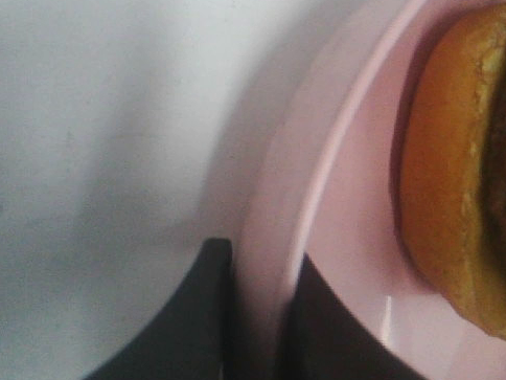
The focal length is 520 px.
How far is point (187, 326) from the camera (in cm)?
8.0
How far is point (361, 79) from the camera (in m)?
0.10
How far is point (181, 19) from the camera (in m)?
0.13
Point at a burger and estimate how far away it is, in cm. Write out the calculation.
Pixel: (492, 178)
Opposite edges: (491, 6), (491, 334)
Span in pixels = 334 - 6 = 328 px
Physical span: about 8.3 cm
Distance = focal length * physical span / span in pixels = 520 * 8.3 / 328 = 13.2 cm
